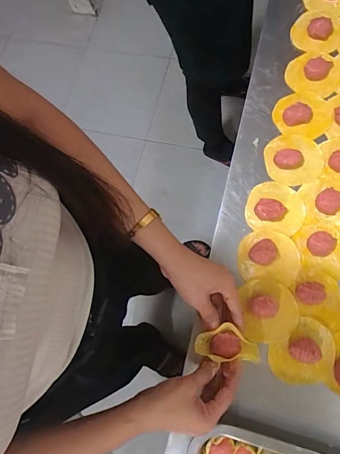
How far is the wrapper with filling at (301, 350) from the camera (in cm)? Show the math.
Opposite edges: (267, 350), (335, 350)
Real span ≈ 8.7 cm
Apparent span = 335 − 267 = 68 px
Focal length ≈ 360 px
Distance = focal length × real span ÷ apparent span = 360 × 8.7 ÷ 68 = 46.1 cm
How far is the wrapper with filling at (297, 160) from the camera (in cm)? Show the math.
Opposite edges: (263, 159), (324, 159)
Real span ≈ 8.9 cm
Apparent span = 324 − 263 = 61 px
Distance = focal length × real span ÷ apparent span = 360 × 8.9 ÷ 61 = 52.5 cm
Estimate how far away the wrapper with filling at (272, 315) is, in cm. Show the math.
Opposite edges: (267, 279), (267, 344)
Real span ≈ 8.6 cm
Apparent span = 344 − 279 = 65 px
Distance = focal length × real span ÷ apparent span = 360 × 8.6 ÷ 65 = 47.6 cm
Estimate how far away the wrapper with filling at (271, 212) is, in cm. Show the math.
Opposite edges: (244, 210), (305, 210)
Real span ≈ 8.7 cm
Apparent span = 305 − 244 = 61 px
Distance = focal length × real span ÷ apparent span = 360 × 8.7 ÷ 61 = 51.3 cm
